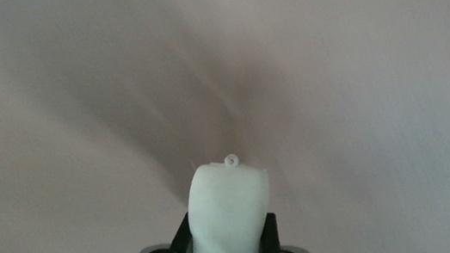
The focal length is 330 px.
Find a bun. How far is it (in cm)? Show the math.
Pixel: (226, 210)
Edge pixels: (189, 226), (260, 233)
Size in the image = √((260 − 189)² + (233 − 226)²) = 71 px
True size ≈ 3.0 cm
Distance = focal length × true size / size in the image = 330 × 3.0 / 71 = 13.9 cm
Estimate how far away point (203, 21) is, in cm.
16.1
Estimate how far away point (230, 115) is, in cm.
17.9
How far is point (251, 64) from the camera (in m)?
0.168
